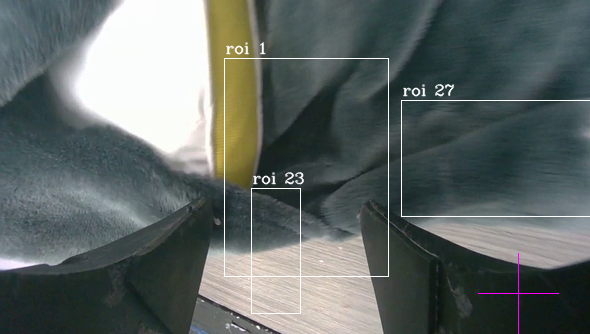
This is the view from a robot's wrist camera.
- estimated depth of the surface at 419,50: 13.3 cm.
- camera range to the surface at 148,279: 8.4 cm.
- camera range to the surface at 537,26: 11.6 cm.
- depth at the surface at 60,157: 20.2 cm.
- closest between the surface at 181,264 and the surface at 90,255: The surface at 90,255.
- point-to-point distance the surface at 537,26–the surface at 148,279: 16.5 cm.
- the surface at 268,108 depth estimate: 17.2 cm.
